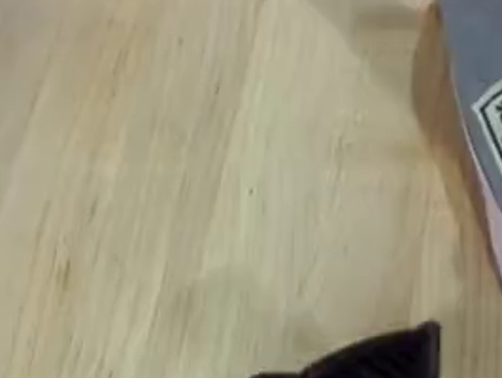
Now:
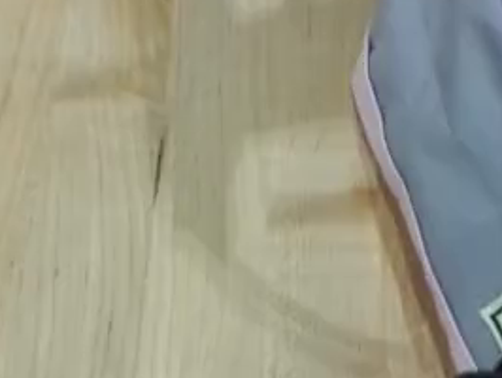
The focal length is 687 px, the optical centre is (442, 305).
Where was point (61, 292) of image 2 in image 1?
[183, 58]
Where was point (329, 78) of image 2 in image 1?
out of view
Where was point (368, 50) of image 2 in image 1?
out of view
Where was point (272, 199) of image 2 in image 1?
[359, 7]
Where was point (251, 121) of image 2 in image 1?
out of view
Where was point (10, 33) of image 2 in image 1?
out of view
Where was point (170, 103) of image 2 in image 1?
out of view
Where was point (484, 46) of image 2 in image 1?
out of view
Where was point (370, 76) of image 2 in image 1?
out of view
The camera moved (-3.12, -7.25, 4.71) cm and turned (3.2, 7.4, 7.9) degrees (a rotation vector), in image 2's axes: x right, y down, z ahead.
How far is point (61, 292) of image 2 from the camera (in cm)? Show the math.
Match in image 1: (183, 58)
Lens distortion: small
With the camera's turn undone = (183, 58) rotated by (-3.2, -7.4, -7.9) degrees = (51, 132)
Parallax in y = 132 - 292 = -160 px
Pixels from centre = 132 - 305 = -173 px
Depth = (focal length * move down - pixels from centre * move ahead) / parallax = (687 * (-7.25) - (-173) * 4.71) / (-160) = (-4980.75 - (-814.83)) / (-160) = -4165.92 / (-160) = 26.0 cm
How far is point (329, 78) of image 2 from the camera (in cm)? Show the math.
Match in image 1: out of view, so can't triangulate
Estimated depth ≈ 31.1 cm
